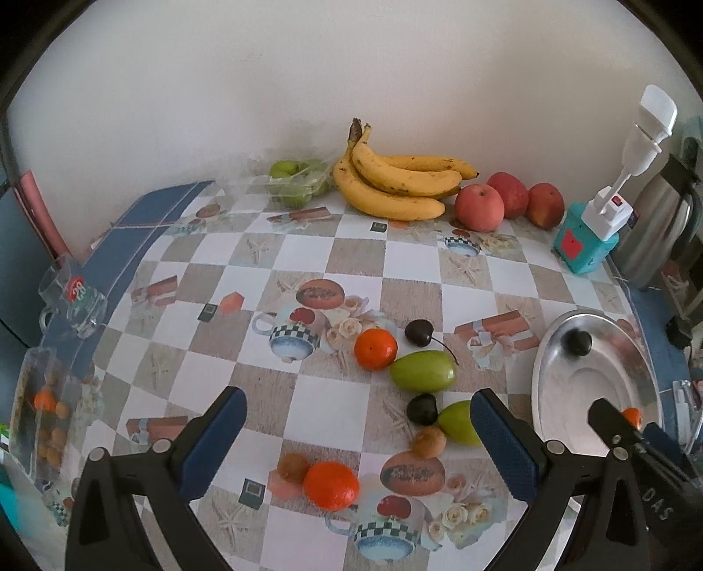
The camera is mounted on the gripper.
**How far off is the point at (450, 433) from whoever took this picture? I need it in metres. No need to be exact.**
It's roughly 0.18 m from the lens.

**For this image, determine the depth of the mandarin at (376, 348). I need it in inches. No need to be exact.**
It's 9 in away.

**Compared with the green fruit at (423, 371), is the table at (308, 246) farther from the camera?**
Yes

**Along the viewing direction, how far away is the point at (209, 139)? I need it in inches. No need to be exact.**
Roughly 16 in.

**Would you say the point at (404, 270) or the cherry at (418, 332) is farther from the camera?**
The farther one is the point at (404, 270).

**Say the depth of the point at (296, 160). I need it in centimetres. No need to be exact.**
It's about 43 cm away.

